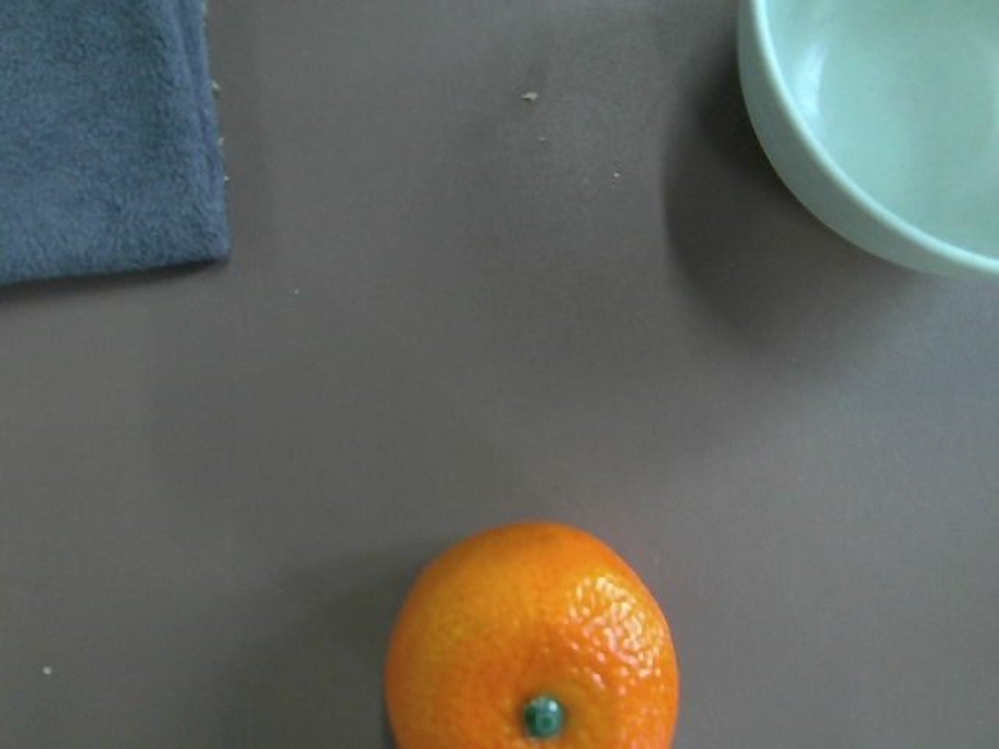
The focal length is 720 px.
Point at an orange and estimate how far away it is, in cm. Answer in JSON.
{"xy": [533, 643], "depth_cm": 15.5}
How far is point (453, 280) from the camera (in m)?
0.216
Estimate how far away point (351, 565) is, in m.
0.209
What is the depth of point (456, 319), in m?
0.216
